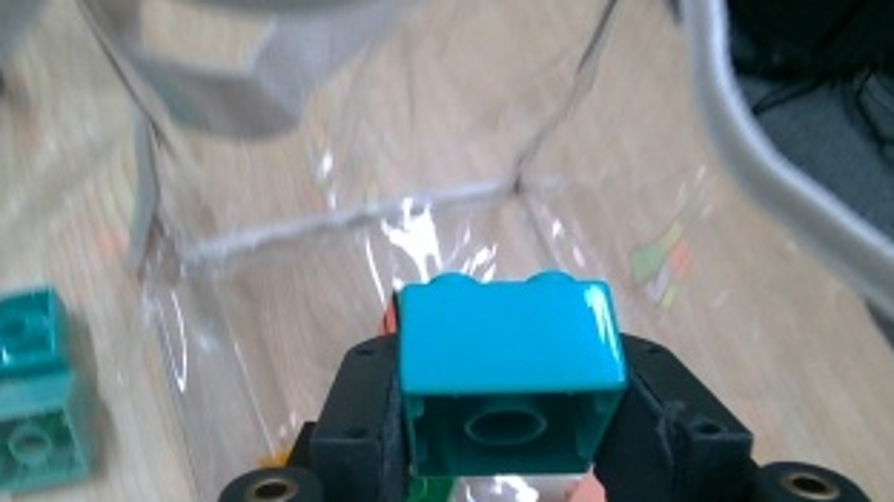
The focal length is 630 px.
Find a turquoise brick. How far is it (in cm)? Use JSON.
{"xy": [15, 342], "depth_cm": 23.7}
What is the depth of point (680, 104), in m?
0.411
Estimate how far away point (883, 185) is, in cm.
143.7
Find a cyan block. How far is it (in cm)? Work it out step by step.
Pixel: (514, 357)
Edge pixels: (402, 374), (626, 374)
Apparent size = 626 - 402 = 224 px
True size ≈ 2.7 cm
Distance = focal length * true size / apparent size = 630 * 2.7 / 224 = 7.6 cm
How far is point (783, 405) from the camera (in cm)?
33.4
